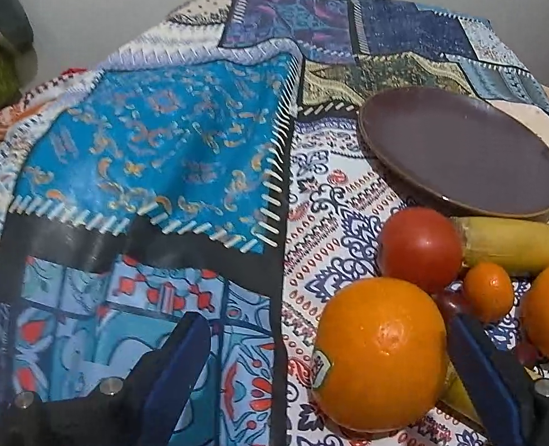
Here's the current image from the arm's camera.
Operator: Estimate how far pixel [299, 57] lies from the red tomato at [420, 247] in the physical scene.
Robot: 12.1 inches
Operator: Pixel [299, 57] — depth?
Robot: 14.9 inches
Operator: Please give distance of the patterned quilt at [150, 143] from the purple plate at [461, 149].
Robot: 10.2 inches
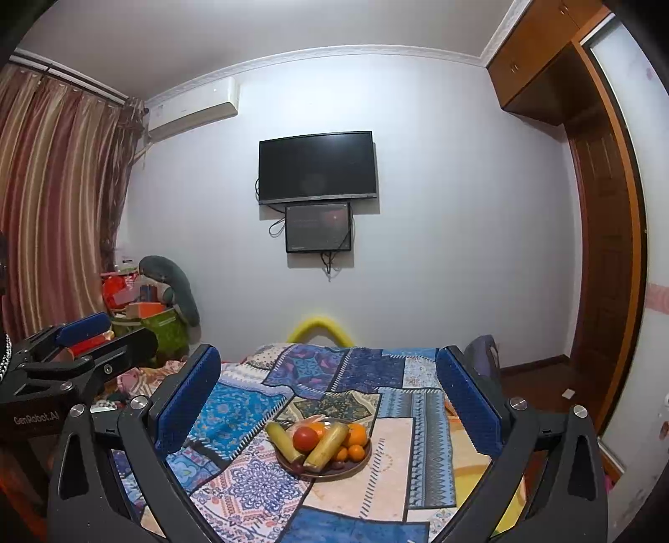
Operator: Estimate how far pixel [253, 237] lies from the fruit plate at [323, 468] in the physical scene.
Robot: 58.0 inches
Operator: Pixel [415, 392] — depth?
Robot: 25.3 inches
Operator: Please give distance of pixel [487, 364] from pixel [214, 422].
Robot: 58.5 inches
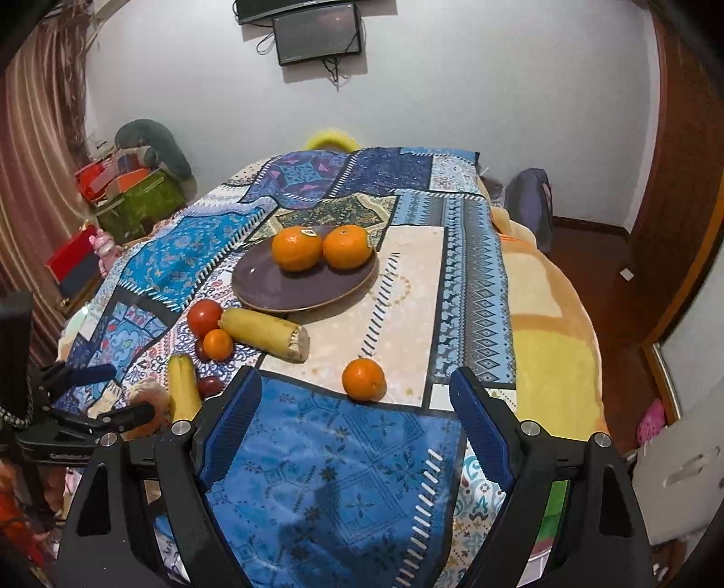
Operator: Estimate how far the patchwork blanket at [343, 452] lies from the red tomato at [205, 317] in the physical scene.
Robot: 8.3 inches
Operator: The red tomato at [205, 317] — depth?
Robot: 11.3 inches
Operator: Please give distance of the yellow-orange blanket at [548, 326] from the dark brown plate at [267, 284].
Robot: 14.0 inches
